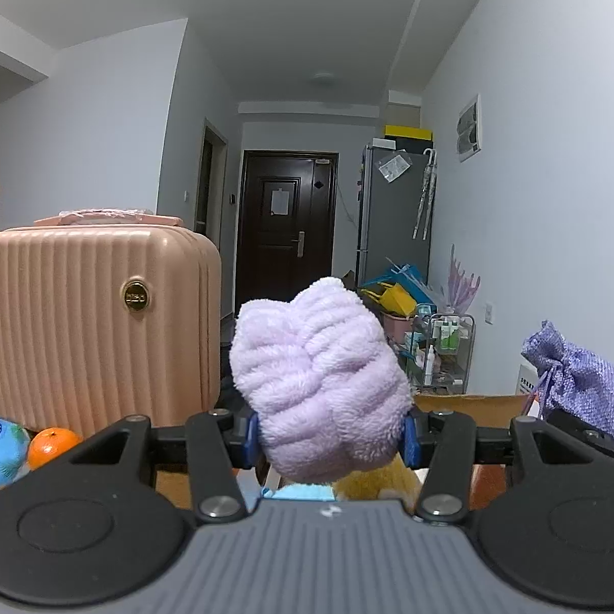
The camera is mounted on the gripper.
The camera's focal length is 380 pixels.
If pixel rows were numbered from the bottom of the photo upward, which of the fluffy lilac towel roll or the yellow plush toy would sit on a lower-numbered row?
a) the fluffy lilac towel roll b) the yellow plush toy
b) the yellow plush toy
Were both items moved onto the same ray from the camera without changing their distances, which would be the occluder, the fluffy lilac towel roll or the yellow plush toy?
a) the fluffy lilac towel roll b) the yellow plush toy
a) the fluffy lilac towel roll
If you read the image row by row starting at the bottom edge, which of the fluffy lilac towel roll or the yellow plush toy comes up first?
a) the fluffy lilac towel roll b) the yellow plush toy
b) the yellow plush toy
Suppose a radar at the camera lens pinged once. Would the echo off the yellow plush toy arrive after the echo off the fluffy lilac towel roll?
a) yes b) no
a) yes
